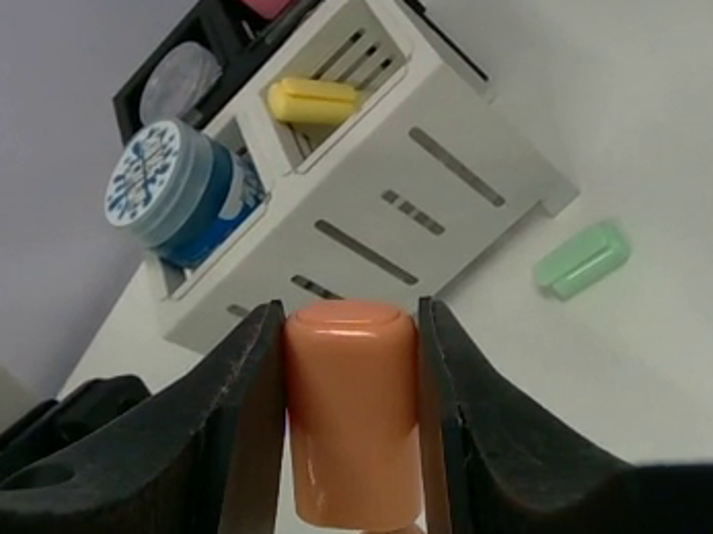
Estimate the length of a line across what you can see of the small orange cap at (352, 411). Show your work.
True span ≈ 4.1 cm
Endpoints: (348, 300), (357, 529)
Apparent span = √((357 - 348)² + (529 - 300)²) = 229 px
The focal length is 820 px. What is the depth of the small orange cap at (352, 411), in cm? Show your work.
Distance from the camera = focal length · true span / apparent span = 820 · 4.1 / 229 = 14.7 cm
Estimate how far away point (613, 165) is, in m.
0.43
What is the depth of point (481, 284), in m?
0.45
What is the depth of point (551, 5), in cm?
50.6
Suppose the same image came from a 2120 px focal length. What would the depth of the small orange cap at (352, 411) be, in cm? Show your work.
Distance from the camera = focal length · true span / apparent span = 2120 · 4.1 / 229 = 38.0 cm
